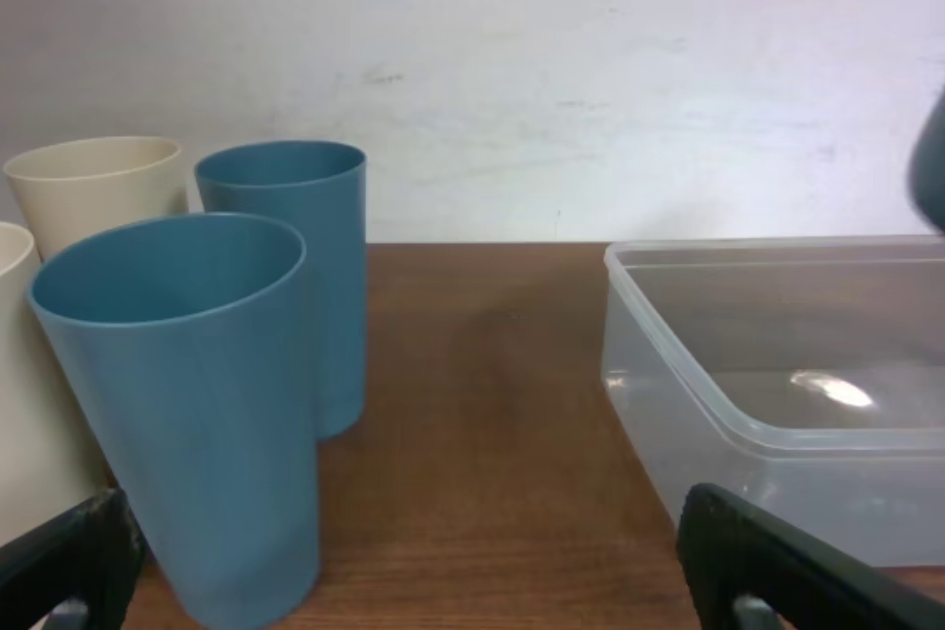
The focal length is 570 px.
Check the distance from my fingertips to the container at column 788, row 343.
Options: 86.1 cm | 19.6 cm | 41.1 cm | 9.4 cm
Answer:
41.1 cm
